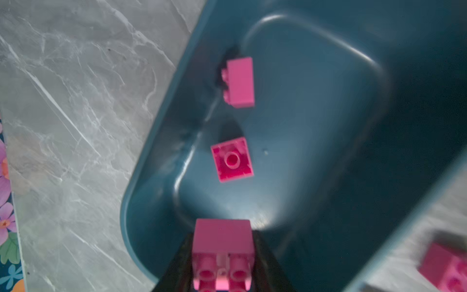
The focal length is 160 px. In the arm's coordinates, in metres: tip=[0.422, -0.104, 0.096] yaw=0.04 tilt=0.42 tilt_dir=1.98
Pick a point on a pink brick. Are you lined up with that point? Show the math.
Pink brick: at (221, 237)
Where the gripper would land: (224, 241)
Gap right in the image ≈ 0.000 m
Gap up in the image ≈ 0.011 m
Image right, in the arm's axes = (cos(yaw), sin(yaw)) = (cos(0.04), sin(0.04)) = (0.999, 0.040)
Image up, in the arm's axes = (-sin(yaw), cos(yaw)) = (-0.040, 0.999)
Move = gap right * image right + gap up * image up = 0.000 * (0.999, 0.040) + 0.011 * (-0.040, 0.999) = (0.000, 0.011) m
Goal = tip + move = (0.422, -0.104) + (0.000, 0.011) = (0.422, -0.093) m
Distance to move = sqrt(0.000^2 + 0.011^2) = 0.011 m
Lined up (within 0.02 m)? 0.011 < 0.02, so yes
